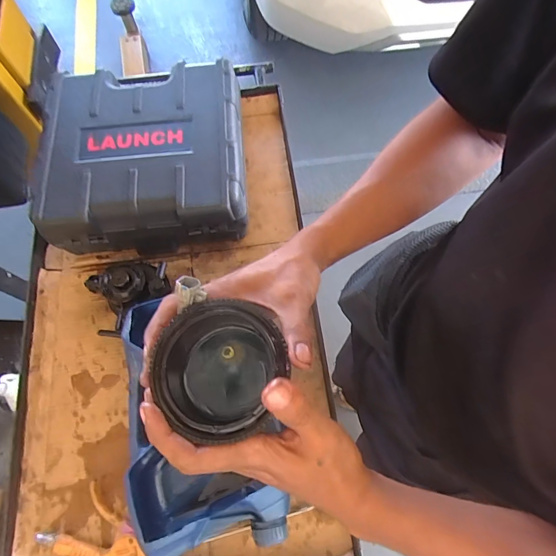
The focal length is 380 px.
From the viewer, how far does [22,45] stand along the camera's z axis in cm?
96.8

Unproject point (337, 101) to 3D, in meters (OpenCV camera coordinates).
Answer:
(0.268, -0.791, 1.694)

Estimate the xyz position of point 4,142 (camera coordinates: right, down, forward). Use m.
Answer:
(-0.593, -0.294, 0.822)

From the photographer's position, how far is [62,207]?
21.47 inches

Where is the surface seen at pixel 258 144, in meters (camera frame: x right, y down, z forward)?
(-0.039, -0.268, 0.765)

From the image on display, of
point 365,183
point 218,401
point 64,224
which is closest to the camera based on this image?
point 218,401

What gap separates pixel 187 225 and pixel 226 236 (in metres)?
0.071

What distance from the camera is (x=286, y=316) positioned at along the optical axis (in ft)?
0.982

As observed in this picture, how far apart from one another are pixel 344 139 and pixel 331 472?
5.835 feet

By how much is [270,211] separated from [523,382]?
0.505 metres

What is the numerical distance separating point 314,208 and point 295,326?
4.484 ft

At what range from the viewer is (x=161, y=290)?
0.595 metres

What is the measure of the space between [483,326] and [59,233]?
569mm

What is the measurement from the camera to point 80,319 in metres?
0.641

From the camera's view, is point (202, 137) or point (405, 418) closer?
point (405, 418)

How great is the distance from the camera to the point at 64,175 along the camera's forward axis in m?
0.560

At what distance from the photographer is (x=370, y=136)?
6.088 feet

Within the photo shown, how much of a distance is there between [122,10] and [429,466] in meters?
2.344

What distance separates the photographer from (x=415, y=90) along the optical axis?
1.777m

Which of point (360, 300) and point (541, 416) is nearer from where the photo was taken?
point (541, 416)

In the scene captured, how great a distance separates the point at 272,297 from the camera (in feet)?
1.032

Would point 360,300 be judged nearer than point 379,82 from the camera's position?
Yes

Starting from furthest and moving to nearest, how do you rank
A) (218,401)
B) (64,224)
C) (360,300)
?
(64,224) → (360,300) → (218,401)
